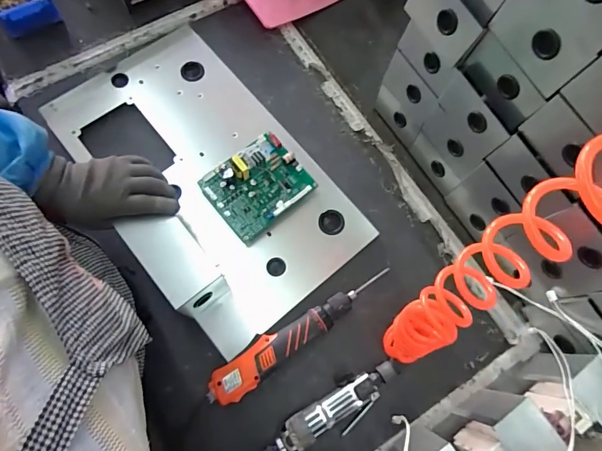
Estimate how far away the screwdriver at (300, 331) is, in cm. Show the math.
Edges: (216, 402), (386, 268)
Actual span parallel to the image plane ≈ 31.8 cm
Span in pixels = sqrt((386 - 216)^2 + (402 - 268)^2) = 216 px
Focal length ≈ 390 px
Distance from the camera = focal length * actual span / span in pixels = 390 * 31.8 / 216 = 57.4 cm
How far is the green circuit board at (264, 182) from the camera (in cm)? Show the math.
Edges: (220, 215), (293, 153)
Actual span parallel to the image plane ≈ 14.9 cm
Span in pixels = sqrt((293 - 220)^2 + (215 - 153)^2) = 96 px
Distance from the camera = focal length * actual span / span in pixels = 390 * 14.9 / 96 = 60.5 cm
